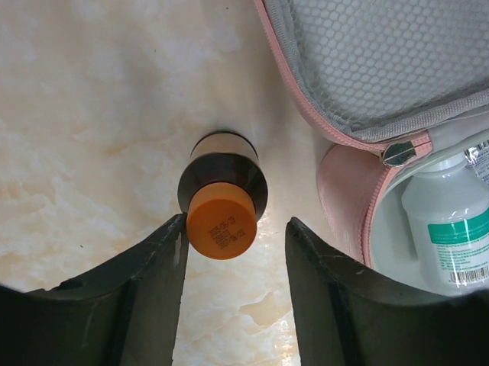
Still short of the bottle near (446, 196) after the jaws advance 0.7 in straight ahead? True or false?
True
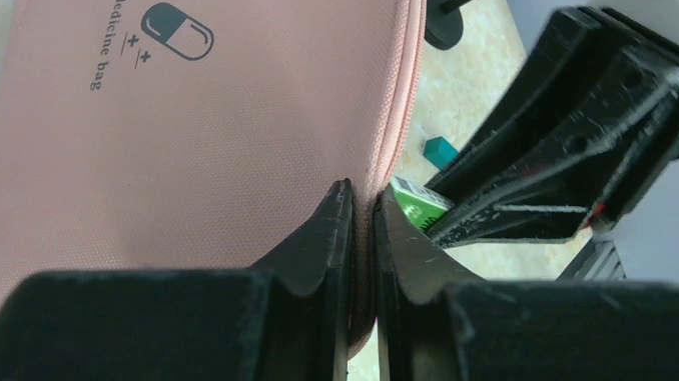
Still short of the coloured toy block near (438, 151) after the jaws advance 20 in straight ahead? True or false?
False
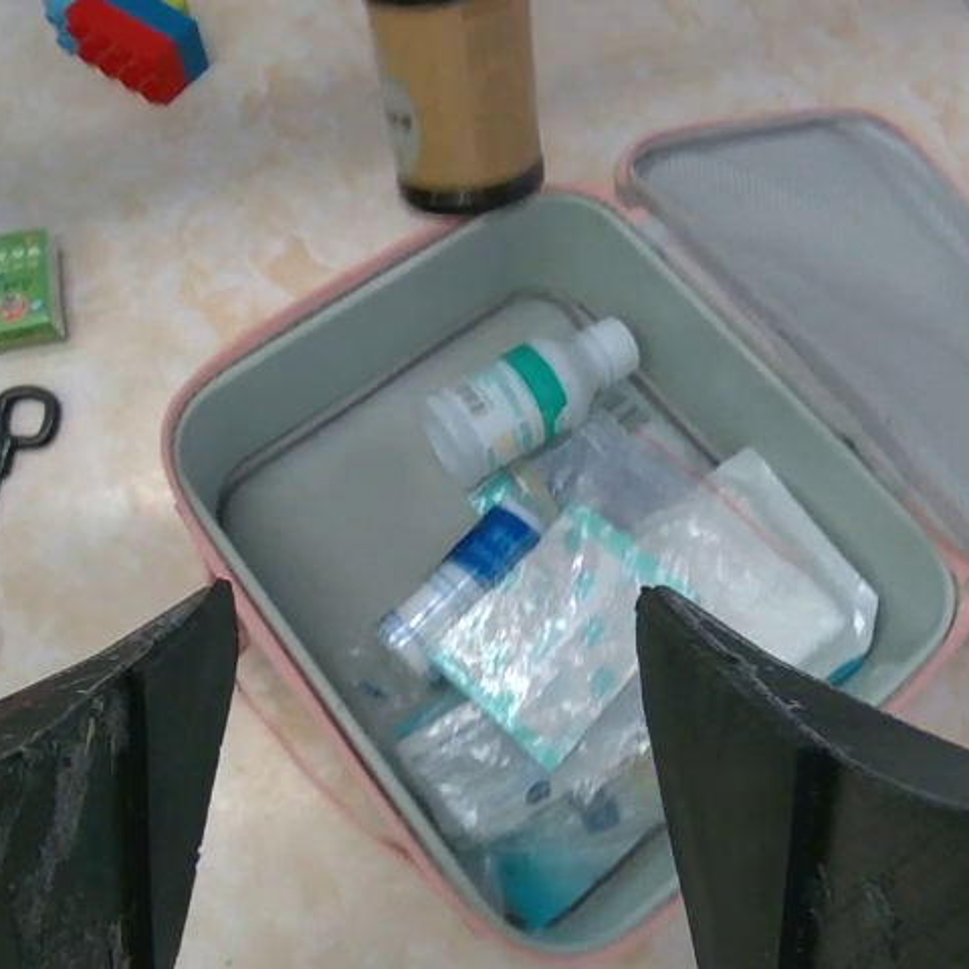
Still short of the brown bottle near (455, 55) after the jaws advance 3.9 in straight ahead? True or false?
True
